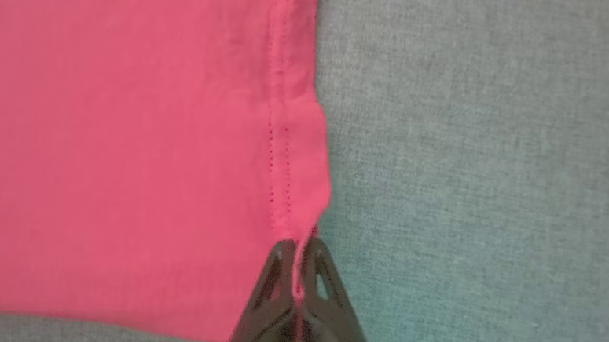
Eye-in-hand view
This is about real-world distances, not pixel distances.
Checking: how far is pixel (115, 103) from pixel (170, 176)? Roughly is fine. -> 4 centimetres
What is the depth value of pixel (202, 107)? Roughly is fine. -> 14 centimetres
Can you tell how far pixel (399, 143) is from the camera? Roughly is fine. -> 14 centimetres
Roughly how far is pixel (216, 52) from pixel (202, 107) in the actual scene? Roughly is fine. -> 2 centimetres
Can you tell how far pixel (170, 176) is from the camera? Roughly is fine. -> 14 centimetres
